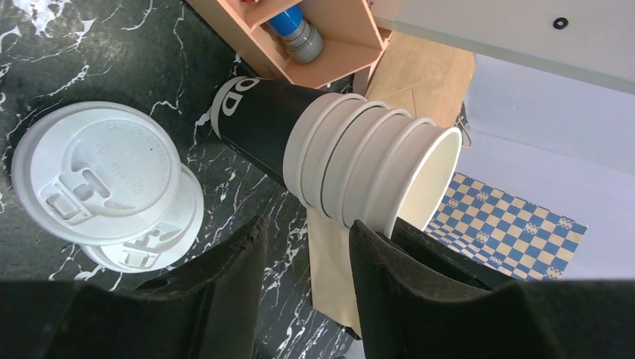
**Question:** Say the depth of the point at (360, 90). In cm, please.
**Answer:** It's about 39.5 centimeters away.

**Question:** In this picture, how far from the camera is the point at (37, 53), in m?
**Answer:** Maybe 0.172 meters.

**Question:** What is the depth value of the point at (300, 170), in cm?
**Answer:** The point at (300, 170) sits about 19.1 centimeters away.

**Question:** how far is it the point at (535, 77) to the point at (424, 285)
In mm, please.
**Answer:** About 698 millimeters apart.

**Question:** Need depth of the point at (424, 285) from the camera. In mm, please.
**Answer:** 69 millimeters.

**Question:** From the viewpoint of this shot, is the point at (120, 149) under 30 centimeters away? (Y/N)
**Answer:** Y

